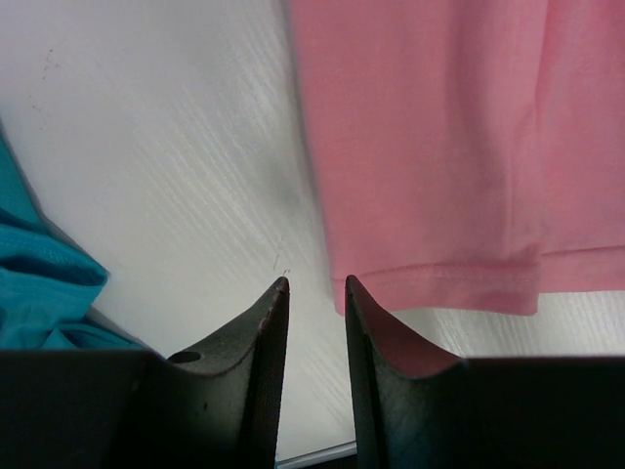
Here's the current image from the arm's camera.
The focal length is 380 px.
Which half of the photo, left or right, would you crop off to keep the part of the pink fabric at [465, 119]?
Left.

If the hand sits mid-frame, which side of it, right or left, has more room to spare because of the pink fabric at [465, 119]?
Left.

